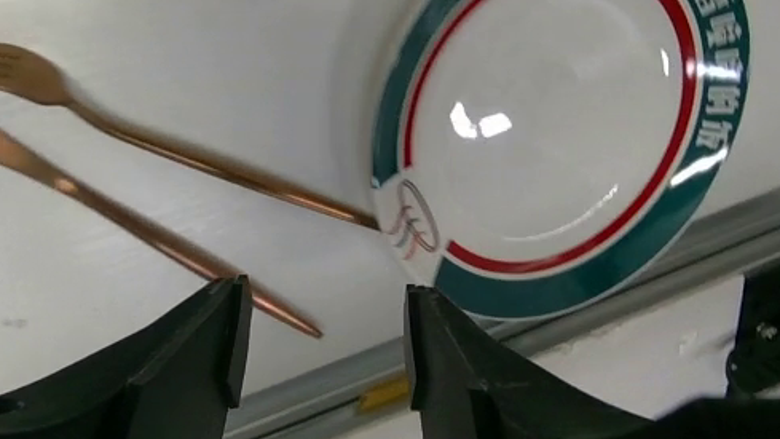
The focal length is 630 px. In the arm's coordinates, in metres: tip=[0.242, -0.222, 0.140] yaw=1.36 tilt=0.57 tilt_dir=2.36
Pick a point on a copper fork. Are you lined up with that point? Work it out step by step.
Copper fork: at (13, 69)
Going straight down, the gripper lands at: (233, 148)
Gap right in the picture ~ -0.077 m
Gap up in the picture ~ 0.037 m
Picture right, in the arm's axes = (cos(yaw), sin(yaw)) = (cos(1.36), sin(1.36)) = (0.209, 0.978)
Picture up, in the arm's axes = (-sin(yaw), cos(yaw)) = (-0.978, 0.209)
Move = gap right * picture right + gap up * picture up = -0.077 * (0.209, 0.978) + 0.037 * (-0.978, 0.209) = (-0.052, -0.068) m
Goal = tip + move = (0.242, -0.222) + (-0.052, -0.068) = (0.190, -0.290) m
Length of the move = sqrt((-0.052)**2 + (-0.068)**2) = 0.086 m
Lined up (within 0.02 m)? 0.086 >= 0.02, so no
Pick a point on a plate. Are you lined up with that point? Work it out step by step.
Plate: at (565, 80)
Going straight down, the gripper lands at: (233, 148)
Gap right in the picture ~ 0.160 m
Gap up in the picture ~ 0.020 m
Picture right, in the arm's axes = (cos(yaw), sin(yaw)) = (cos(1.36), sin(1.36)) = (0.209, 0.978)
Picture up, in the arm's axes = (-sin(yaw), cos(yaw)) = (-0.978, 0.209)
Move = gap right * picture right + gap up * picture up = 0.160 * (0.209, 0.978) + 0.020 * (-0.978, 0.209) = (0.014, 0.161) m
Goal = tip + move = (0.242, -0.222) + (0.014, 0.161) = (0.256, -0.061) m
Length of the move = sqrt(0.014**2 + 0.161**2) = 0.162 m
Lined up (within 0.02 m)? 0.162 >= 0.02, so no
